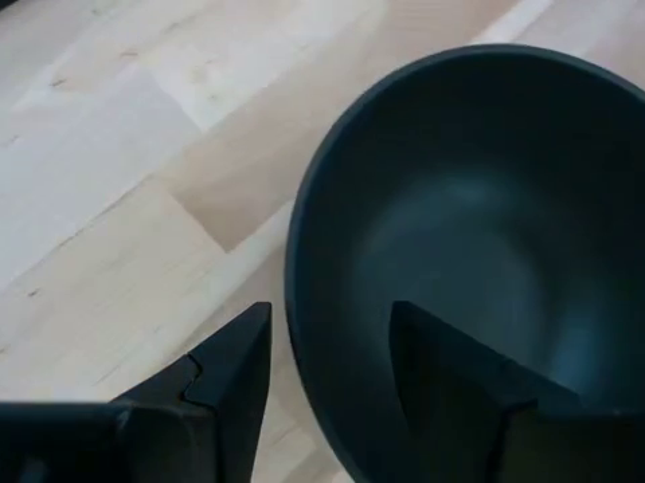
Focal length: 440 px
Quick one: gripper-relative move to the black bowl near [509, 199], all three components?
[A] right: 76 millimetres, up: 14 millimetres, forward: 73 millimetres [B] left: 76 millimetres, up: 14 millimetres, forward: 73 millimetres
A
